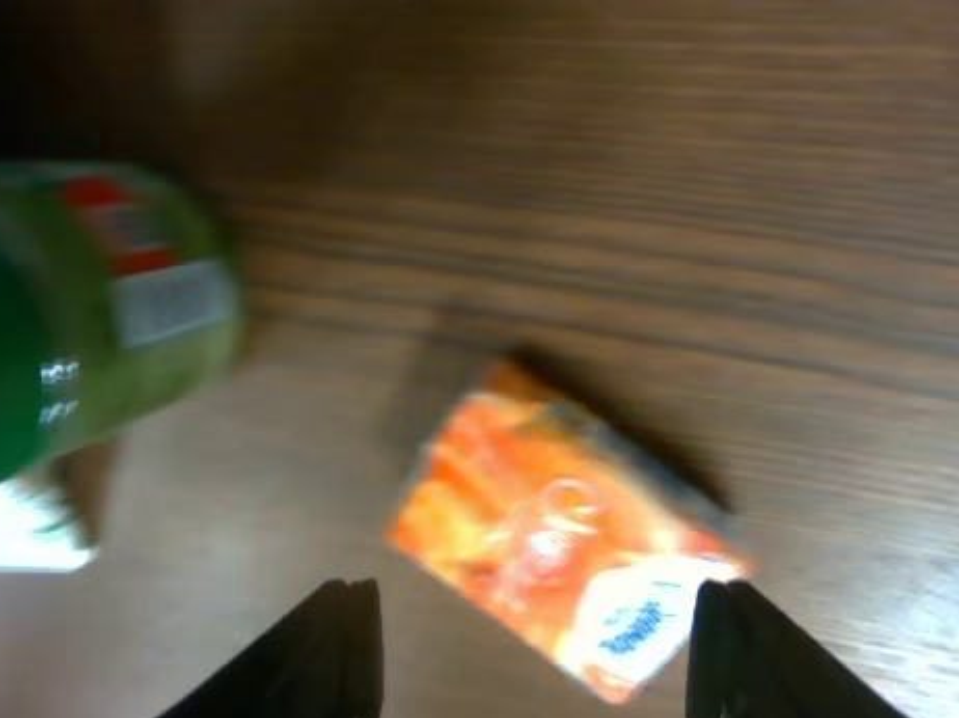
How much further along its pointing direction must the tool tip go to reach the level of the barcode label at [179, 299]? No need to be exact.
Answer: around 3 inches
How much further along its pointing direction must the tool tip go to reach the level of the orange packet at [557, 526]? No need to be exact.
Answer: around 2 inches
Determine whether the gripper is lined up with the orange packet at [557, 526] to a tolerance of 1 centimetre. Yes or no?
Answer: no
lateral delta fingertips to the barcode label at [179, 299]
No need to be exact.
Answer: left by 3 inches
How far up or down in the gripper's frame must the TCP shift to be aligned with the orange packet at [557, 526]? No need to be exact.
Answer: down by 1 inch
